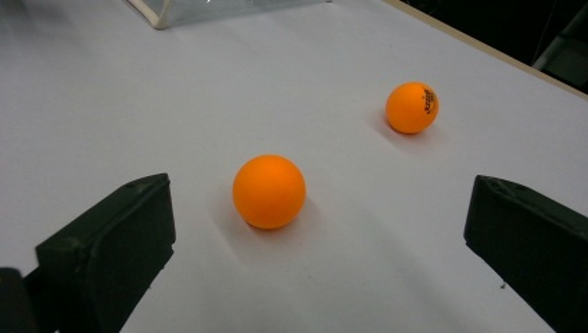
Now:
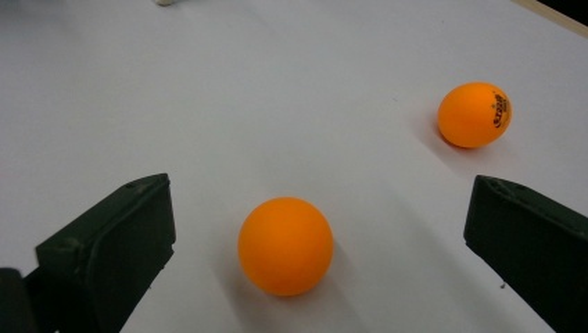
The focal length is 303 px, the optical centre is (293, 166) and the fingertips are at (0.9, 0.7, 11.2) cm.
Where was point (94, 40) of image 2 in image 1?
[101, 55]
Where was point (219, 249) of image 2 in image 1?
[216, 204]
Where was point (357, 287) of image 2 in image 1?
[326, 229]
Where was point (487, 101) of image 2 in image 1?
[419, 95]
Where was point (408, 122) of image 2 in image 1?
[363, 117]
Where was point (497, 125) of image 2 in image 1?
[427, 112]
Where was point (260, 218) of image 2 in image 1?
[248, 171]
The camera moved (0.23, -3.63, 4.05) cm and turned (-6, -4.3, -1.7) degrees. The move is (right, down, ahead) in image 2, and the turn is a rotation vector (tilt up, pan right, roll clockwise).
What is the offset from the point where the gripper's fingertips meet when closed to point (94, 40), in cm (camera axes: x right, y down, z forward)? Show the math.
Match in image 1: (101, 55)
Lens distortion: small
Without the rotation = (101, 55) rotated by (6, 4.3, 1.7) degrees = (128, 18)
Parallax in x = 128 - 94 = 34 px
Pixels from centre = 128 - 293 = -165 px
Depth = (focal length * move right - pixels from centre * move ahead) / parallax = (303 * 0.23 - (-165) * 4.05) / 34 = (69.69 - (-668.25)) / 34 = 737.94 / 34 = 21.7 cm
Right of the camera: about -14.4 cm
Down from the camera: about -9.1 cm
From the fingertips = (right, down, depth) - fingertips = (-14.4, -9.1, 21.7) - (0.9, 0.7, 11.2) = (-15.3, -9.8, 10.5) cm
Would the fingertips close on that exact spot? no
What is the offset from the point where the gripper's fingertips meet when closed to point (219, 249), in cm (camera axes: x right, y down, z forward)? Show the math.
Match in image 1: (216, 204)
Lens distortion: small
Without the rotation = (216, 204) rotated by (6, 4.3, 1.7) degrees = (240, 170)
Parallax in y = 170 - 249 = -79 px
Pixels from centre = 170 - 166 = 4 px
Depth = (focal length * move down - pixels from centre * move ahead) / parallax = (303 * (-3.63) - 4 * 4.05) / (-79) = (-1099.89 - 16.2) / (-79) = -1116.09 / (-79) = 14.1 cm
Right of the camera = (x - centre x) * depth / focal length = (219 - 293) * 14.1 / 303 = -3.4 cm
Down from the camera = (y - centre y) * depth / focal length = (249 - 166) * 14.1 / 303 = 3.9 cm
From the fingertips = (right, down, depth) - fingertips = (-3.4, 3.9, 14.1) - (0.9, 0.7, 11.2) = (-4.3, 3.2, 2.9) cm
Would the fingertips close on that exact spot? no
